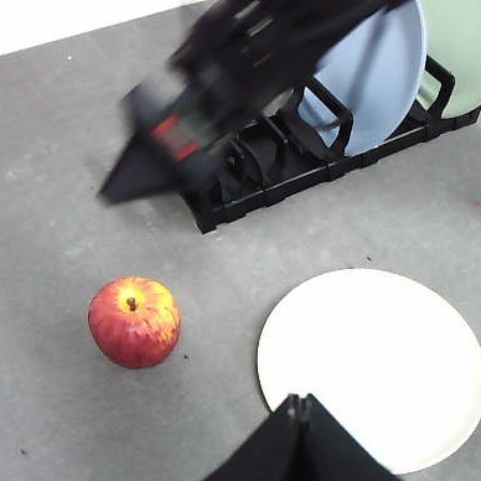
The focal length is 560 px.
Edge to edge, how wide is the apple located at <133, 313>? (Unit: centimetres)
7.2cm
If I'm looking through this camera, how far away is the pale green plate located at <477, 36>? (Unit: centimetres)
65.9cm
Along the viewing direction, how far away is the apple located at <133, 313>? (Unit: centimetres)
45.5cm
